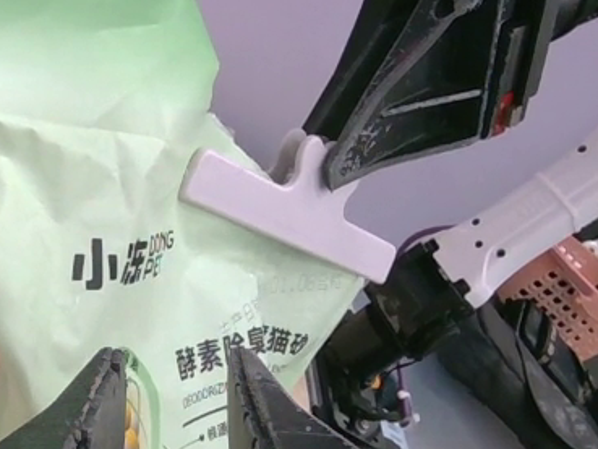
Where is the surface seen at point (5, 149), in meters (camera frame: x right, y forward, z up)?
(-0.069, 0.158, 0.018)

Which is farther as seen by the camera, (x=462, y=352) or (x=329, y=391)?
(x=462, y=352)

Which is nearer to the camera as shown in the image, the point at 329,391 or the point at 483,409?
the point at 329,391

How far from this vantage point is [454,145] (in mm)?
327

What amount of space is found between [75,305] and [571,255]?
120.0cm

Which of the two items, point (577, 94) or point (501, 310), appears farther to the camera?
point (501, 310)

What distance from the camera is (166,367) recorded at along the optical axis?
231mm

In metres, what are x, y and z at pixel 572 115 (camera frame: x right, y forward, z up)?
(0.332, 0.947, 0.132)

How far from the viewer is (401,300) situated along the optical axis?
0.662 meters

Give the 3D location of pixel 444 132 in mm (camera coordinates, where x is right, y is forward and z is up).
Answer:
(62, 326, 40)

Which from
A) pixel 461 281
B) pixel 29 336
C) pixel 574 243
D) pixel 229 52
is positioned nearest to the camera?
pixel 29 336

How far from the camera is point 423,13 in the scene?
293 millimetres

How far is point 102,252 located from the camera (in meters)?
0.188

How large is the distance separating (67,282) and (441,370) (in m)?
0.788

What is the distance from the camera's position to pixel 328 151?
0.296 m

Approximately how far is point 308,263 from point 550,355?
79.7 cm

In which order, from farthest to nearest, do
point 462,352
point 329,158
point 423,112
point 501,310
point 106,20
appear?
point 501,310
point 462,352
point 423,112
point 329,158
point 106,20

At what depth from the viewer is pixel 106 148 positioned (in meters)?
0.182

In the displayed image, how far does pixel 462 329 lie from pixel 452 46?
0.653 metres

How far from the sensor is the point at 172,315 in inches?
9.28

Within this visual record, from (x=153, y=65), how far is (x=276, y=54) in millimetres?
671

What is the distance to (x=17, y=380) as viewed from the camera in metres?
0.160

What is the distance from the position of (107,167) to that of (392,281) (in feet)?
1.669
